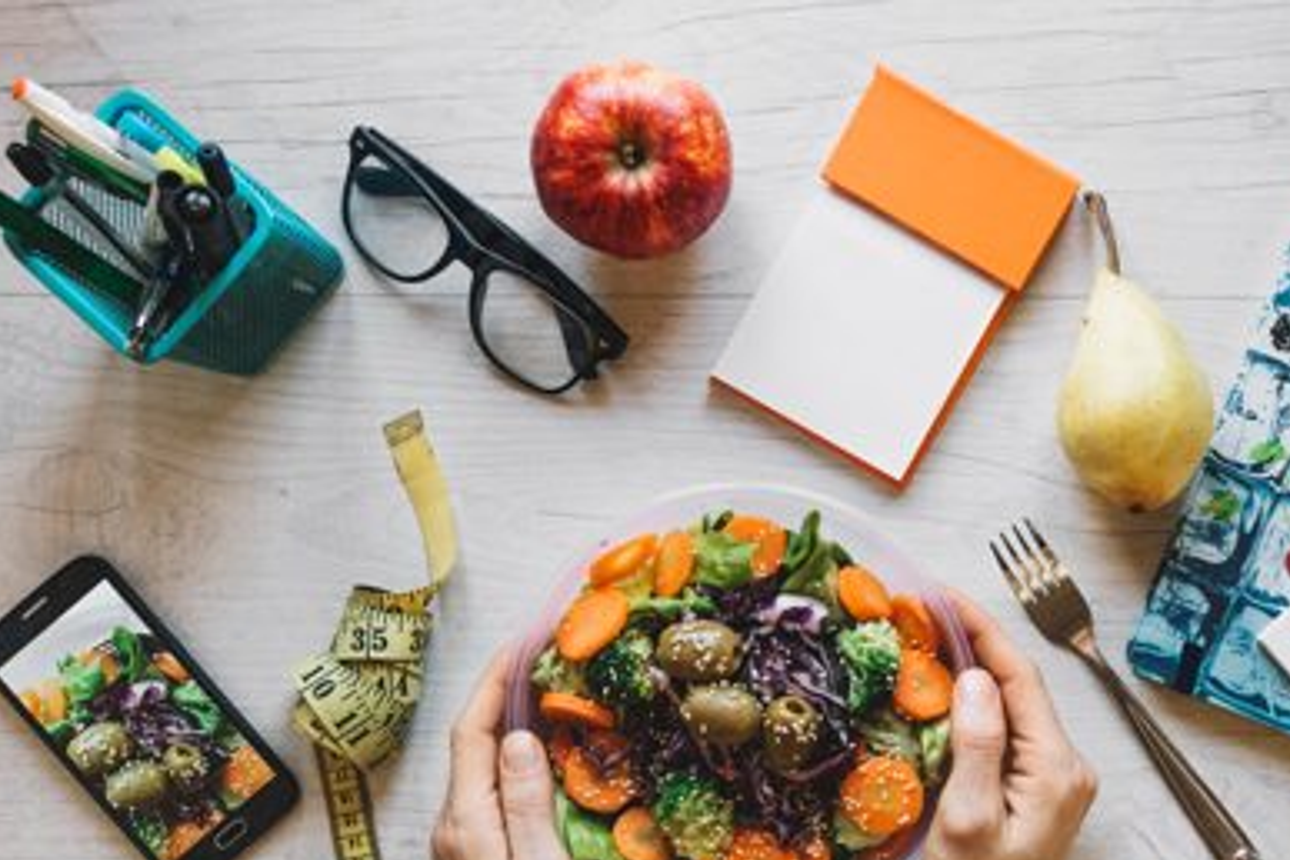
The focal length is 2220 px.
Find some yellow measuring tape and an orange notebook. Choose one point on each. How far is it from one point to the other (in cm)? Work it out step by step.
Yellow measuring tape: pixel (361, 741), depth ≈ 97.8 cm
Orange notebook: pixel (895, 278), depth ≈ 98.5 cm
Difference in the image plane ≈ 31.1 cm
Depth difference = 98.5 − 97.8 = 0.7 cm
Straight-line distance = √(difference in the image plane² + depth difference²) = √(31.1² + 0.7²) = 31.1 cm
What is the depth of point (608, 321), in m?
0.979
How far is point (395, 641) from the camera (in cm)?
98.5
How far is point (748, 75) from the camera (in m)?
0.989
